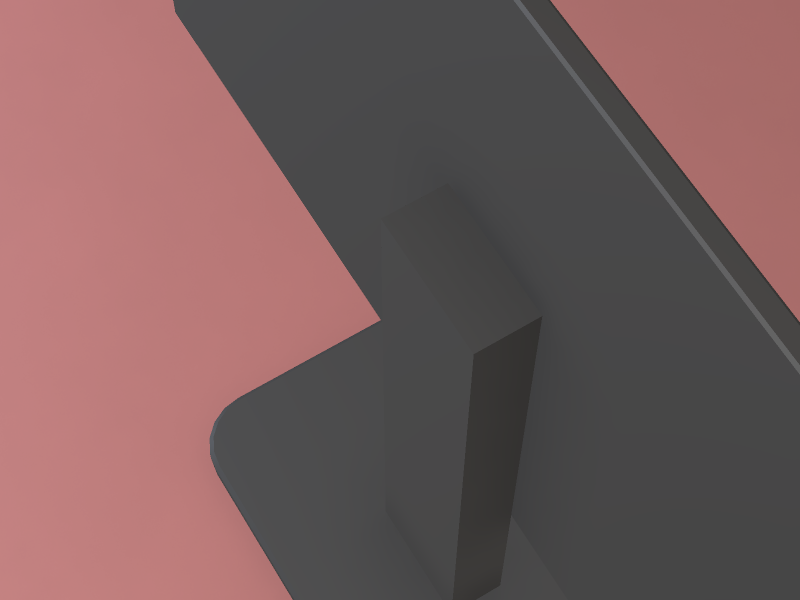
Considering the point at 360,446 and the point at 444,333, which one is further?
the point at 360,446

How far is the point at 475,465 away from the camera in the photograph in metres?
0.671

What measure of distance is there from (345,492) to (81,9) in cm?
30.0

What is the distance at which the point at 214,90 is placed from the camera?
952 mm

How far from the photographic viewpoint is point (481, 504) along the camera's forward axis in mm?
714

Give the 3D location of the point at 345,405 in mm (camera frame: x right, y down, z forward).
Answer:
(-25, 48, 866)

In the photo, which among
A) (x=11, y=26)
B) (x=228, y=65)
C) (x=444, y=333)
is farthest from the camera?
(x=11, y=26)

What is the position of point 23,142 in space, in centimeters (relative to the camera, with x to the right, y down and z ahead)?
(-18.6, -7.8, 93.9)

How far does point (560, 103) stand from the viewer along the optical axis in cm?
49.0

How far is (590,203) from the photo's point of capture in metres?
0.506

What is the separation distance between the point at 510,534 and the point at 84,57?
33.0 centimetres

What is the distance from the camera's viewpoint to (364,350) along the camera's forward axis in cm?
87.8

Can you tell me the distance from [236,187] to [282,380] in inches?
4.35

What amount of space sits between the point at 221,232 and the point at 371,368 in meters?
0.106

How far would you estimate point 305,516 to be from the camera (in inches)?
33.17

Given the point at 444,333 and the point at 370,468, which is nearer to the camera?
the point at 444,333

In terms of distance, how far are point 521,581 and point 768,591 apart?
0.307 metres

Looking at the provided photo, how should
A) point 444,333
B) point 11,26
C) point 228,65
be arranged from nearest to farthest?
point 444,333
point 228,65
point 11,26

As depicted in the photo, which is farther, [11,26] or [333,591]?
[11,26]

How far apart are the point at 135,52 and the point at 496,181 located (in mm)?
436

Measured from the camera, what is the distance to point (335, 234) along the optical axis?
2.593ft

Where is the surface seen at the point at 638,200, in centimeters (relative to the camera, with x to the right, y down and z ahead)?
(5.9, -2.5, 47.5)

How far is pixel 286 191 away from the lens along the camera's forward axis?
0.927 meters
